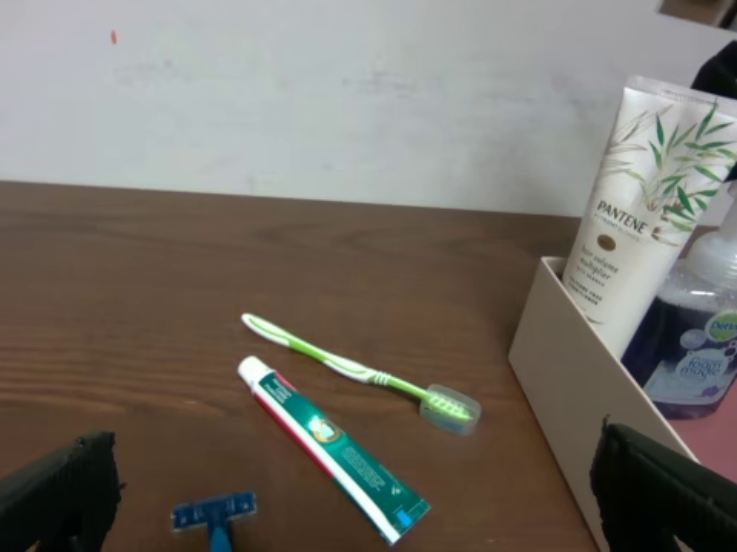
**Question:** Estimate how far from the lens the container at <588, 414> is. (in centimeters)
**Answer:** 27.6 centimeters.

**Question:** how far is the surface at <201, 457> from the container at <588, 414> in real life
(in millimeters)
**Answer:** 219 millimeters.

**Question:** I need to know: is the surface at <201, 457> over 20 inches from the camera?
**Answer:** No.

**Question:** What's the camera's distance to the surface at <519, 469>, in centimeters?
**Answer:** 30.6 centimeters.

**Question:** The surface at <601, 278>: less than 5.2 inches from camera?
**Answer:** No.

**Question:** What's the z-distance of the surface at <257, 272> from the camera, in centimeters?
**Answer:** 46.1 centimeters.

